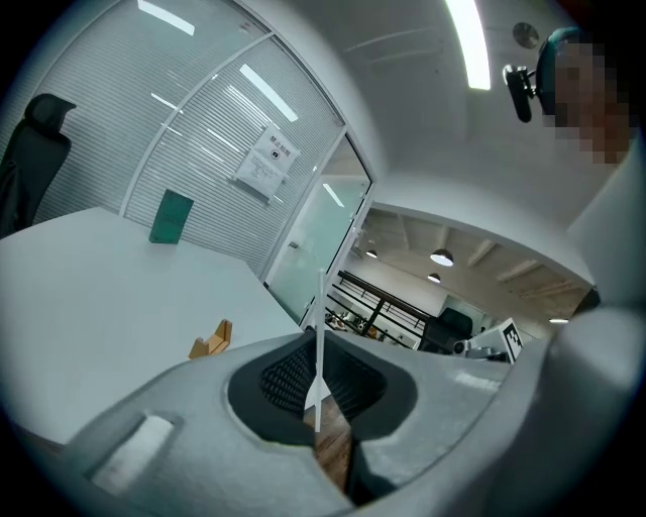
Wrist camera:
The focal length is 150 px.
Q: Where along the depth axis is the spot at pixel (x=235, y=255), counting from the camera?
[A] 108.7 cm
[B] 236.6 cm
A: [A]
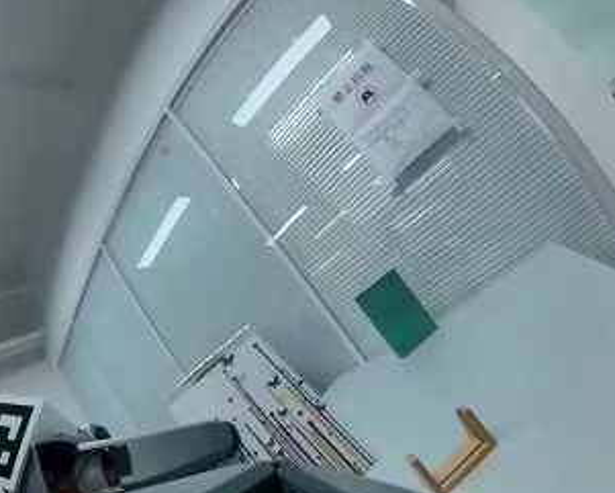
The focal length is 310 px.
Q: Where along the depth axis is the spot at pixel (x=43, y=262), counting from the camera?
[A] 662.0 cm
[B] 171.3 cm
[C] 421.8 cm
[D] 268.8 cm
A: [D]
